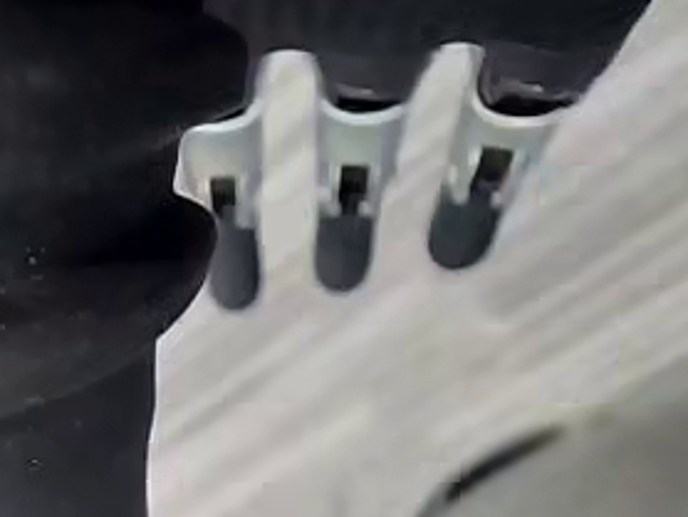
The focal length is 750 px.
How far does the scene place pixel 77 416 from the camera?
0.057m

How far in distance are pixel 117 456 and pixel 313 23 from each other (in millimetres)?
49

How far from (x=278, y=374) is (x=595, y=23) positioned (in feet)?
2.008

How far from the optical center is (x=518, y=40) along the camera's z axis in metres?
0.091

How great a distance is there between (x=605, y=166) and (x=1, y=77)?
61.5 centimetres

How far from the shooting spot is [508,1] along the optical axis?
0.275 feet

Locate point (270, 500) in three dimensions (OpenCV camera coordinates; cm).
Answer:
(-6.7, 22.3, 66.3)

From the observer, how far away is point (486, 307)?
2.041 feet

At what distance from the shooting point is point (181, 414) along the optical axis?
28.30 inches

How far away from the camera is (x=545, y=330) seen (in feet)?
1.964

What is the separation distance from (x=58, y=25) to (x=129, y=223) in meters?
0.015

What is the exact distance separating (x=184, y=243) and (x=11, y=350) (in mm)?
17

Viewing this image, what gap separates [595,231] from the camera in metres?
0.604

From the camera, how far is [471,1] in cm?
8.0

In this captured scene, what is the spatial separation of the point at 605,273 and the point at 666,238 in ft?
0.156

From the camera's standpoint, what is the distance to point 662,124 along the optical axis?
1.987 feet

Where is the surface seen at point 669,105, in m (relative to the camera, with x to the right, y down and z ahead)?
(0.239, -0.109, 0.606)

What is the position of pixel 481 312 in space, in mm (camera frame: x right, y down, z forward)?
(111, 46, 622)
